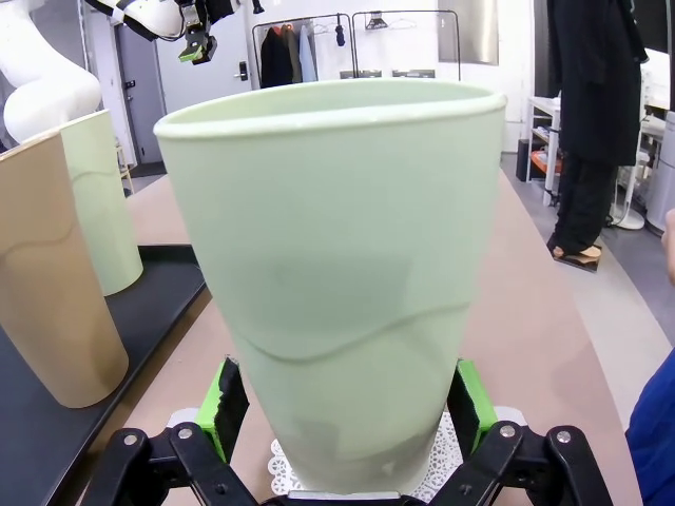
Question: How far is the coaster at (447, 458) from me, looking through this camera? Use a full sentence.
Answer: Measured from the camera, the coaster at (447, 458) is 0.16 meters away.

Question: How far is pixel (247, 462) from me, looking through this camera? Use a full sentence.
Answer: Measured from the camera, pixel (247, 462) is 0.17 meters away.

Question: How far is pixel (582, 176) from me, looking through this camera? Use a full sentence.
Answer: Measured from the camera, pixel (582, 176) is 1.63 meters away.

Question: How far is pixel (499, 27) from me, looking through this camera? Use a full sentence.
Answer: Measured from the camera, pixel (499, 27) is 2.98 meters away.

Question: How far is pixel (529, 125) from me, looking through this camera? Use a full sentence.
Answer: Measured from the camera, pixel (529, 125) is 2.85 meters away.

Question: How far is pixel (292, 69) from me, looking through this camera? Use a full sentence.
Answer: Measured from the camera, pixel (292, 69) is 3.28 meters away.

